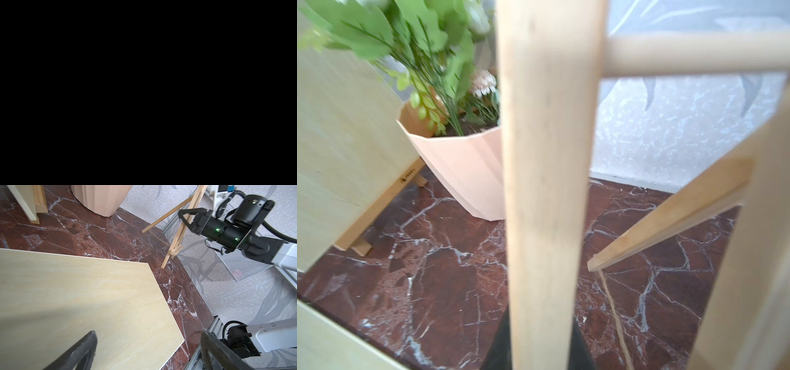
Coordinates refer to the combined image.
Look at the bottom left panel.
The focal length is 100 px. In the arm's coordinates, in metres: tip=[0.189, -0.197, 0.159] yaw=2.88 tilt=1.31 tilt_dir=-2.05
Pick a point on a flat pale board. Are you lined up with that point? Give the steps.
Flat pale board: pixel (80, 289)
Going straight down, the gripper lands at: (93, 357)
Offset right in the picture: about -0.063 m
Offset up in the picture: about 0.104 m
Picture right, in the arm's axes = (cos(yaw), sin(yaw)) = (cos(2.88), sin(2.88)) = (-0.966, 0.259)
Picture up, in the arm's axes = (-sin(yaw), cos(yaw)) = (-0.259, -0.966)
Move = offset right * picture right + offset up * picture up = -0.063 * (-0.966, 0.259) + 0.104 * (-0.259, -0.966) = (0.034, -0.117) m
New position = tip + move = (0.189, -0.197) + (0.034, -0.117) = (0.223, -0.314) m
Distance to move = sqrt(0.034^2 + (-0.117)^2) = 0.122 m
Lined up (within 0.02 m)? 0.122 >= 0.02, so no
